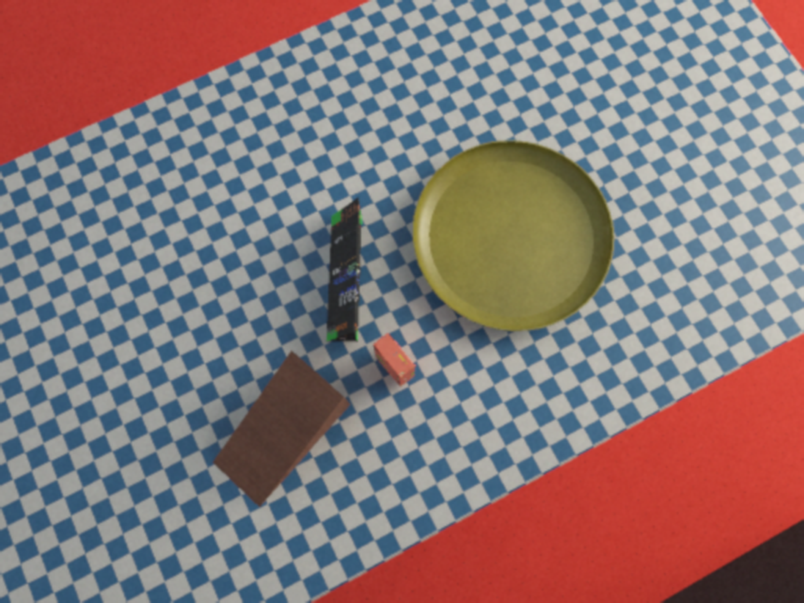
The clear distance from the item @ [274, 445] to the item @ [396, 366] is 50 mm.
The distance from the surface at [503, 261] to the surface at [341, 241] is 172 mm.
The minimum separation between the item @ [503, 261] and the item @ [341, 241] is 55 mm.
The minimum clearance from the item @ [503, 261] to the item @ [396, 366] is 70 mm.
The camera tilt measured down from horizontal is 76 degrees.
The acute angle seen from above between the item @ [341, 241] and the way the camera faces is 2 degrees.
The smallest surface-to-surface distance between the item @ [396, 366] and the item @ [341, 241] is 25 mm.
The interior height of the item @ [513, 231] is 15 mm.
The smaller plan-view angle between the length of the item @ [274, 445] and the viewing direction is 42 degrees.
